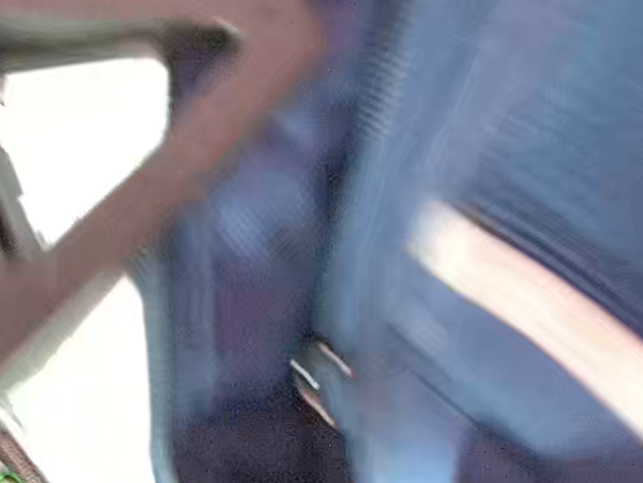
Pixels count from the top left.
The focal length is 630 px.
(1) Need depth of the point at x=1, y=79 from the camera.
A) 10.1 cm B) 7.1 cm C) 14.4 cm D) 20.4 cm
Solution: A
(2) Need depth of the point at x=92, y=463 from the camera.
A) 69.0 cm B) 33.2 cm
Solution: B
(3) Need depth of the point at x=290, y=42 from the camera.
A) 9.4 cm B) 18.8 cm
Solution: A
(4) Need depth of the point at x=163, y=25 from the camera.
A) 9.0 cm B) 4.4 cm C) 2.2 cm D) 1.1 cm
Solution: A
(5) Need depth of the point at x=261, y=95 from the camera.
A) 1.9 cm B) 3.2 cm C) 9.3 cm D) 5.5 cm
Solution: C
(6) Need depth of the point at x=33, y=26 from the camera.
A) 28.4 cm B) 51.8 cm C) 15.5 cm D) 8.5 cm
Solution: D
